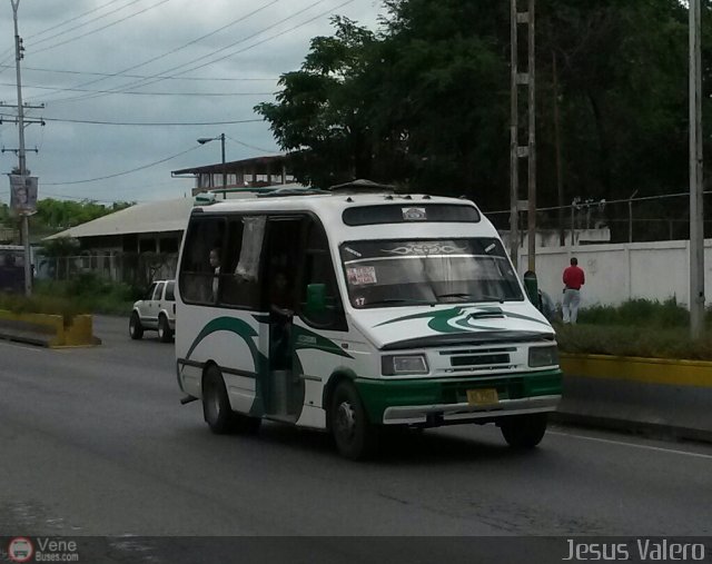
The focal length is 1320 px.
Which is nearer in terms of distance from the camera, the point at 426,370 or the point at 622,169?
the point at 426,370

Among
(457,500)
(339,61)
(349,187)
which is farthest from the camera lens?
(339,61)

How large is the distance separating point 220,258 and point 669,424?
5437mm

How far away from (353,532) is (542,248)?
31.3m

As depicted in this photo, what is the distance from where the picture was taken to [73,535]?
31.1 ft

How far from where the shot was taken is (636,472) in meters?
11.7

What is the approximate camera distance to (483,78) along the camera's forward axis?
43.9m

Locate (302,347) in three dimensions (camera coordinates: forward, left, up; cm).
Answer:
(1341, 55, -67)

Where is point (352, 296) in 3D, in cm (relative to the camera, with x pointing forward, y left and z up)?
(1279, 4, -14)

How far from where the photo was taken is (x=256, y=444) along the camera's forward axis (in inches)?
571

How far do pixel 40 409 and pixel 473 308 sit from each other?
787cm

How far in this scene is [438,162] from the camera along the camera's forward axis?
4591 centimetres

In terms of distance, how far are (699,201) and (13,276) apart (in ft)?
166

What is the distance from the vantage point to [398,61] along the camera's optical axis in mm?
45906

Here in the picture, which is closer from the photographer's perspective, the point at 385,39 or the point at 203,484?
the point at 203,484

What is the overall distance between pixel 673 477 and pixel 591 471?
0.77m

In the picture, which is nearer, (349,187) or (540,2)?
(349,187)

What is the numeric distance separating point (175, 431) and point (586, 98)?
1349 inches

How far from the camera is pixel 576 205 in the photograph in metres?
37.7

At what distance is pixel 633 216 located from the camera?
3512 cm

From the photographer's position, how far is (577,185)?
48.4m

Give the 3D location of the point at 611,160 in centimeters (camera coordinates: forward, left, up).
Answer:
(4778, -925, 439)

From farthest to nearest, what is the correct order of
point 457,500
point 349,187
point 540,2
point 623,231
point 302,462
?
point 540,2 > point 623,231 > point 349,187 > point 302,462 > point 457,500
